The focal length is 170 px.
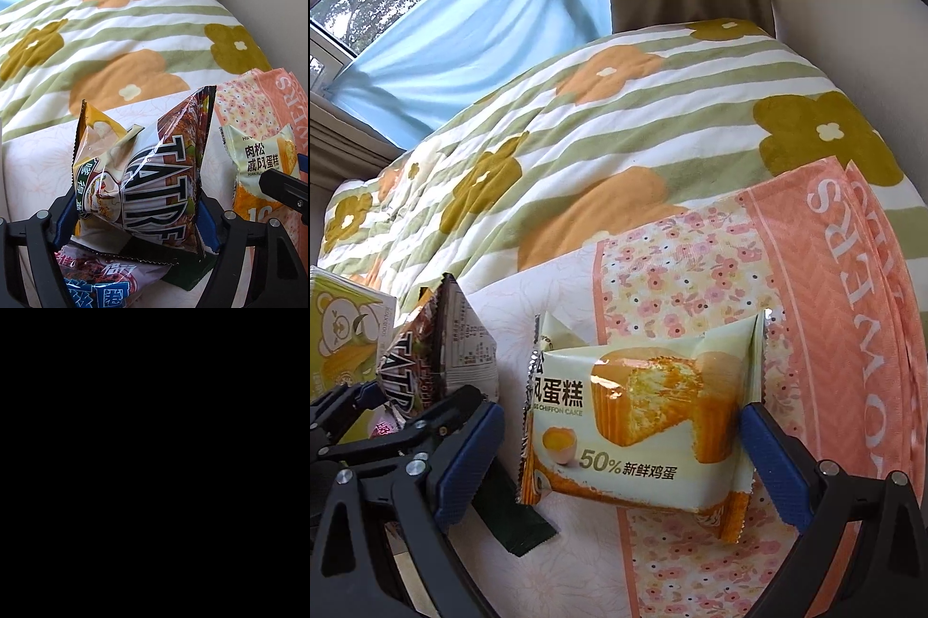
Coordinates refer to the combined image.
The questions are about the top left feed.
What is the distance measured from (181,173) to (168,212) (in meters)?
0.023

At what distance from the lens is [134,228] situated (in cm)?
8.9

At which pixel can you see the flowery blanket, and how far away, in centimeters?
[109, 40], 37.1 centimeters

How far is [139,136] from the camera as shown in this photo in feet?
0.325

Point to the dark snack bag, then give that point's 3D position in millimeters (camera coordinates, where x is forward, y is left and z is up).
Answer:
(150, 178), at (82, 1, -12)

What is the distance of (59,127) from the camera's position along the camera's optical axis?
0.160 meters

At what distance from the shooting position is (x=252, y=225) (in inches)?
2.86

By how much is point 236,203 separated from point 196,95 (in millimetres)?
95

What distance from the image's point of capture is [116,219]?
8.4cm

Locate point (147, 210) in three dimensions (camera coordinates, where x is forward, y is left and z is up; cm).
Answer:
(8.5, 0.3, -3.0)

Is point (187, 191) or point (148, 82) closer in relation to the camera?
point (187, 191)

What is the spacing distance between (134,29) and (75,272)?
1.817 feet

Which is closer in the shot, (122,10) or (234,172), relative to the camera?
(234,172)

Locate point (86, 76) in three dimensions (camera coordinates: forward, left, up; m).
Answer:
(0.348, 0.159, 0.185)

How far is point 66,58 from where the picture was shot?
1.148 feet

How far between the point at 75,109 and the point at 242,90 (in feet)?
1.116

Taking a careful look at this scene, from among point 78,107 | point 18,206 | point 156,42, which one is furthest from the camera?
point 156,42

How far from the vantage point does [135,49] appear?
15.18 inches

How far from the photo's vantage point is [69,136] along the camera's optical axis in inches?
6.05
